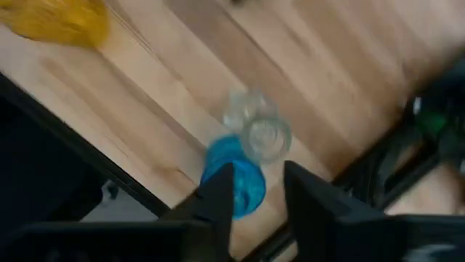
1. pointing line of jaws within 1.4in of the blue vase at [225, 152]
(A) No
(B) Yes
(A) No
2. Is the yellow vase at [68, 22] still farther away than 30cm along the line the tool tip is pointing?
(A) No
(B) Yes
(A) No
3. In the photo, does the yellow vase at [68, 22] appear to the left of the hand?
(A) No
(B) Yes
(B) Yes
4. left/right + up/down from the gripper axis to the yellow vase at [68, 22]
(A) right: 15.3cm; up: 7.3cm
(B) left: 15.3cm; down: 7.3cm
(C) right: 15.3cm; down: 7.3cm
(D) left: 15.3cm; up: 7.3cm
(D) left: 15.3cm; up: 7.3cm
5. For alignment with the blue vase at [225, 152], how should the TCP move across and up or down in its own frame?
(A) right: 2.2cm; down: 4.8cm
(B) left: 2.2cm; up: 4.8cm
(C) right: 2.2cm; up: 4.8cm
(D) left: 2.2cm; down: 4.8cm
(D) left: 2.2cm; down: 4.8cm
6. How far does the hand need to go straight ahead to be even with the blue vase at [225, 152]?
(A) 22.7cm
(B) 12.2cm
(B) 12.2cm
